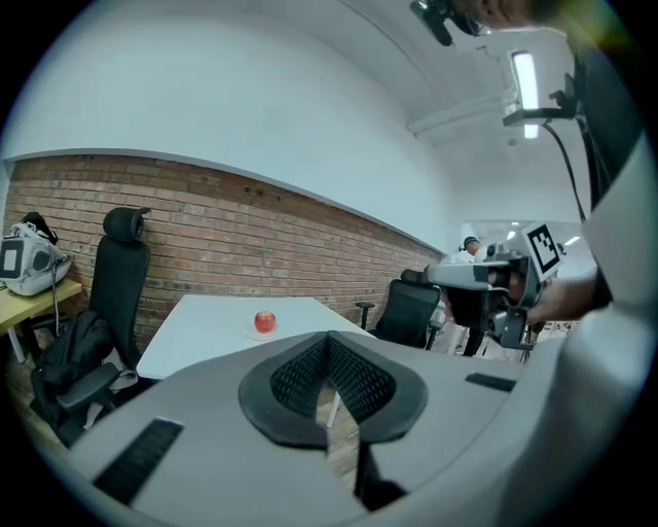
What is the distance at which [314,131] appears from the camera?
806mm

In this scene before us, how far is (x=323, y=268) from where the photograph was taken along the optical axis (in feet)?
3.722

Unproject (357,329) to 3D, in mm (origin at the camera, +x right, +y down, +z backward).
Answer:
(139, 328, -696)

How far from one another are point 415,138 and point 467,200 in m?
2.119

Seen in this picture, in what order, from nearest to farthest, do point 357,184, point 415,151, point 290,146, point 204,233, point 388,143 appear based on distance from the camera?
point 204,233 < point 290,146 < point 357,184 < point 388,143 < point 415,151

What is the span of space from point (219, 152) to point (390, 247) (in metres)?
1.602

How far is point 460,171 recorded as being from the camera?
2250 mm

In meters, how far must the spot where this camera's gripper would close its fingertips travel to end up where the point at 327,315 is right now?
0.754

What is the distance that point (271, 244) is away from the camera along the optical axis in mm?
909

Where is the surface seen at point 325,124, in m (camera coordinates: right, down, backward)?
(-0.018, -0.917, -0.837)

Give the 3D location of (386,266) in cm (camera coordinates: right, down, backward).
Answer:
(61.0, 5.2, -157.3)

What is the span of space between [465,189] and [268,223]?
3797 mm

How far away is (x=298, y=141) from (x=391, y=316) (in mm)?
1611

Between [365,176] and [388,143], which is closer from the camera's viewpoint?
[365,176]

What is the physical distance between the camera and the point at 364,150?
41.34 inches

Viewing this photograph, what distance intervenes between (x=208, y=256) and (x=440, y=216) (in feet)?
9.114

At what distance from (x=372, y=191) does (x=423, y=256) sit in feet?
4.940

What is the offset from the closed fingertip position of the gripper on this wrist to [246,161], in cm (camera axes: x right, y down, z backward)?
(-41.3, -55.0, -52.8)

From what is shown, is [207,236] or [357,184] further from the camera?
[357,184]

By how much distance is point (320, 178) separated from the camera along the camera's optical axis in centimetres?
88.1

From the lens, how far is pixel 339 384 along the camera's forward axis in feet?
0.285

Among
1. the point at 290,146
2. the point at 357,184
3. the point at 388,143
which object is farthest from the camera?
the point at 388,143

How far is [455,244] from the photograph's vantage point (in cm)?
259.7

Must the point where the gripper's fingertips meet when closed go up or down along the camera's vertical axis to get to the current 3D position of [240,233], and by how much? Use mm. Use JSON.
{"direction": "up", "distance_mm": 211}

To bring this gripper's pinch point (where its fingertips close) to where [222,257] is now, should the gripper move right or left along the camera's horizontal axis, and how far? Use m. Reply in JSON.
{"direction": "left", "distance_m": 0.589}

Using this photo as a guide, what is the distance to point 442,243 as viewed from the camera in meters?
2.153

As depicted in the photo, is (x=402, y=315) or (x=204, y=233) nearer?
(x=204, y=233)
